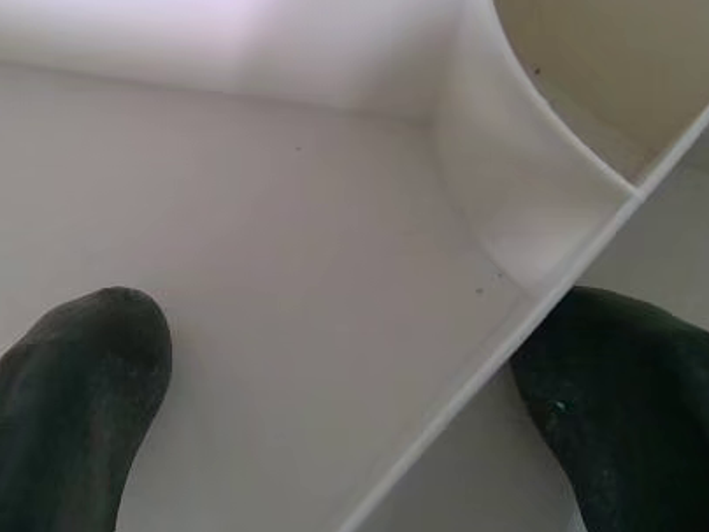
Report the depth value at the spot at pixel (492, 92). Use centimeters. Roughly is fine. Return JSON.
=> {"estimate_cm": 9}
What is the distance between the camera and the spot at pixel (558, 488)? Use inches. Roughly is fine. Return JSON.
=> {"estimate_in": 4}
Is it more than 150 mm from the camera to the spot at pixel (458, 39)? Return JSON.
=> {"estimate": false}
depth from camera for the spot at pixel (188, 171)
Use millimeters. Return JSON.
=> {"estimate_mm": 122}
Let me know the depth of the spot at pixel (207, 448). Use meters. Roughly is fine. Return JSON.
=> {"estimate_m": 0.09}
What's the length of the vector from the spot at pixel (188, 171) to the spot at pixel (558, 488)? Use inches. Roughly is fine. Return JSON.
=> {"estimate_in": 3}
